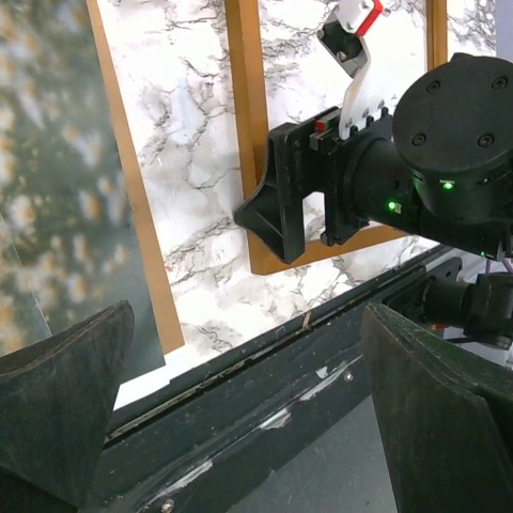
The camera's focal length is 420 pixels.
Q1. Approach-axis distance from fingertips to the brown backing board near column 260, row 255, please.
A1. 0.165 m.

